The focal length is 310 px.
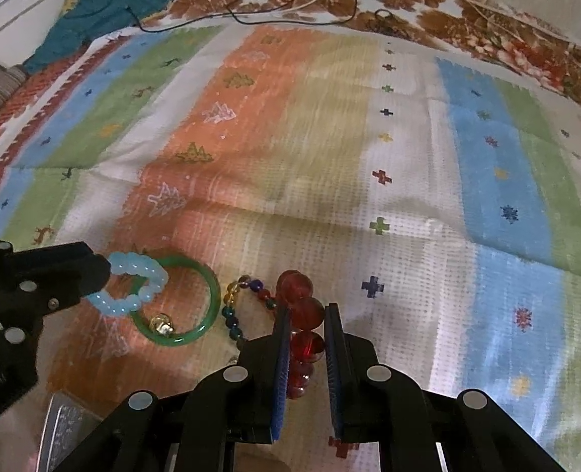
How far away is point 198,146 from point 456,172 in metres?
0.272

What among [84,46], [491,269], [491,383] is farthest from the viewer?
[84,46]

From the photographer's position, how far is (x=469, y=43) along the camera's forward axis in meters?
0.476

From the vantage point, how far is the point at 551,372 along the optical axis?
175 millimetres

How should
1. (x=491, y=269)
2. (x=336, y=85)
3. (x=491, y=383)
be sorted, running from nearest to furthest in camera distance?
1. (x=491, y=383)
2. (x=491, y=269)
3. (x=336, y=85)

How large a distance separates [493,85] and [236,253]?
49.5cm

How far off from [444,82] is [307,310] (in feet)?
1.423

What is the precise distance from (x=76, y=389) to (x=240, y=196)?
218 mm

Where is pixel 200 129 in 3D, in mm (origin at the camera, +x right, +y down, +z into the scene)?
(-102, -119, 323)

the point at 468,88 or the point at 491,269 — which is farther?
the point at 468,88

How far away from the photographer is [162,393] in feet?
0.619

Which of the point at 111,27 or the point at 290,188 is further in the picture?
the point at 111,27

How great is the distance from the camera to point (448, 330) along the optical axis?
20.1cm

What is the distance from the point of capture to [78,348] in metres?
0.193

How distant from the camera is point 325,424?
0.173 metres

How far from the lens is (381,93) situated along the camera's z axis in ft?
1.172

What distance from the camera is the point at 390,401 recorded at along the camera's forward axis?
6.5 centimetres

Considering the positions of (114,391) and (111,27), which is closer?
(114,391)

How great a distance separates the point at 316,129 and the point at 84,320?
28.9 cm

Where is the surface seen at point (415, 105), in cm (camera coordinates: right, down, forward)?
(15.6, -16.7, 34.6)

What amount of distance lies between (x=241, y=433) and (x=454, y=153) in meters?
0.336

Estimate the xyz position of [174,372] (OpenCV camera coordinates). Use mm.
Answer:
(-85, 97, 197)

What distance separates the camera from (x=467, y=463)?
46mm
